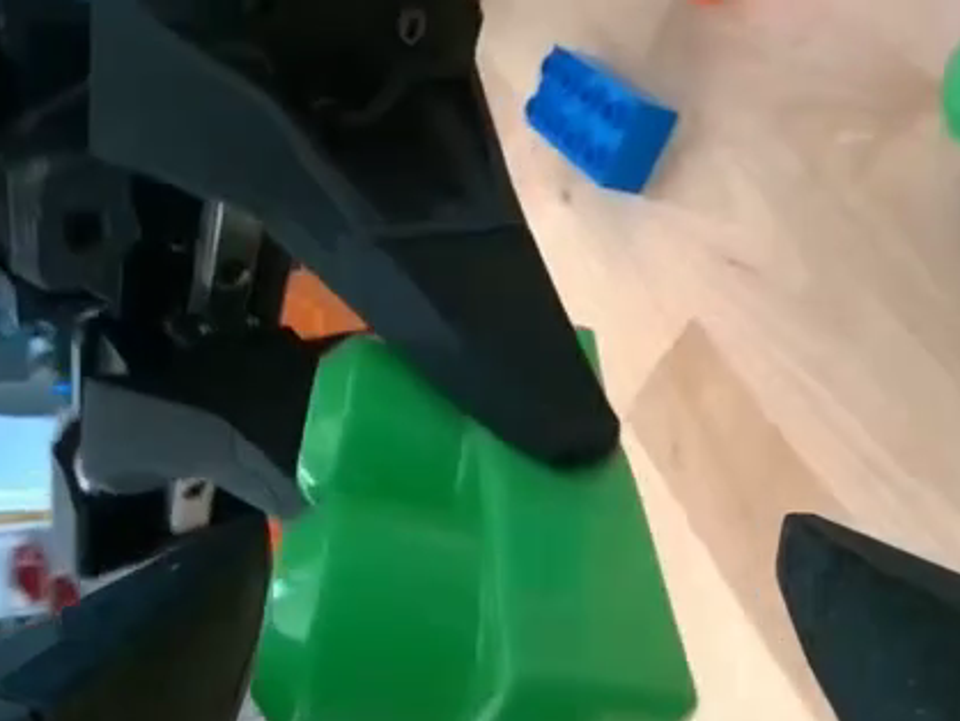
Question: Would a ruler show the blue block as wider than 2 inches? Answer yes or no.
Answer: No

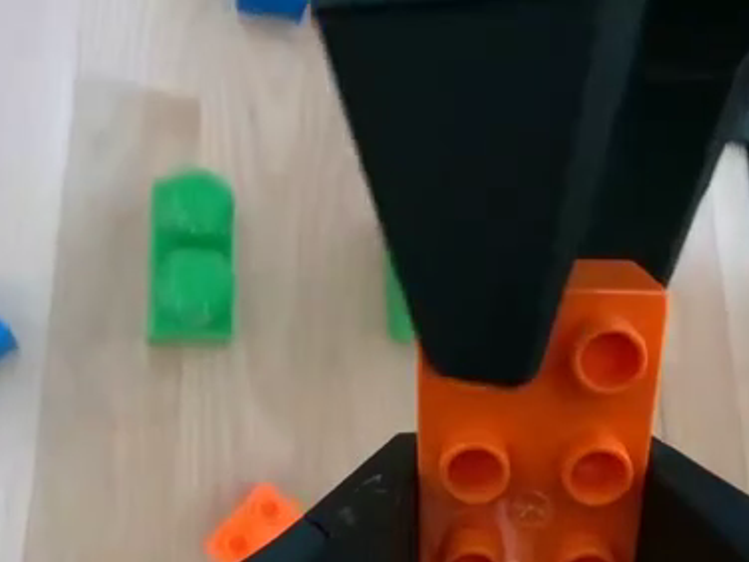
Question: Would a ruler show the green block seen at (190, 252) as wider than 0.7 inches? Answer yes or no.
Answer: Yes

